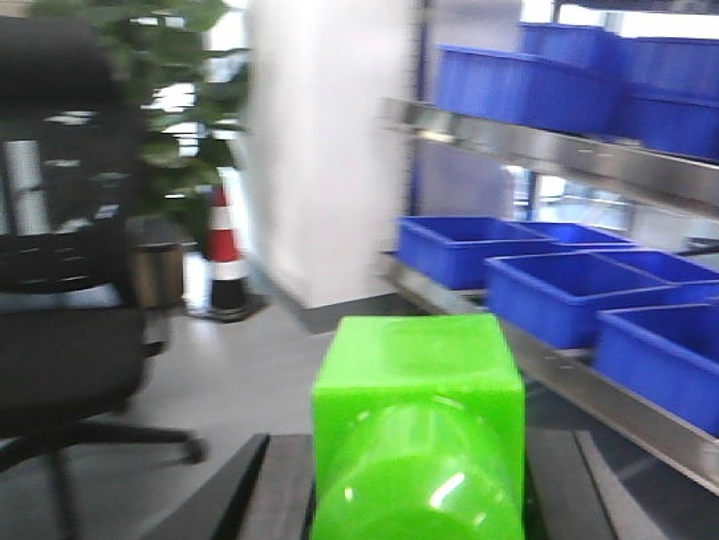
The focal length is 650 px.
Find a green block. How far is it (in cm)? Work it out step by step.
Pixel: (417, 439)
Edges: (315, 475), (524, 475)
Size in pixels = 524 - 315 = 209 px
Actual size ≈ 2.9 cm
Distance from the camera = focal length · actual size / size in pixels = 650 · 2.9 / 209 = 9.0 cm
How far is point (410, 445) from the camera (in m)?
0.084
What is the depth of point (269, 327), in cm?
272.8
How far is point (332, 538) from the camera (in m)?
0.083
